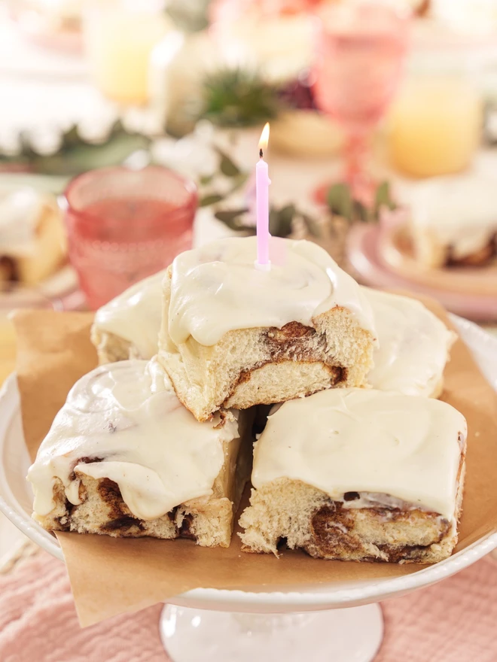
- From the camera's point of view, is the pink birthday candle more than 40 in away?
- no
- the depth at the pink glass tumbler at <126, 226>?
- 28 in
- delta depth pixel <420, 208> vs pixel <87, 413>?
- 11 in
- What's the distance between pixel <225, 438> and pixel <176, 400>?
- 1 in
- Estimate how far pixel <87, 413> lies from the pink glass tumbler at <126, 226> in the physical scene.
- 9 in
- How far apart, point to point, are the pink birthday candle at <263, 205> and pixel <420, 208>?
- 13 in
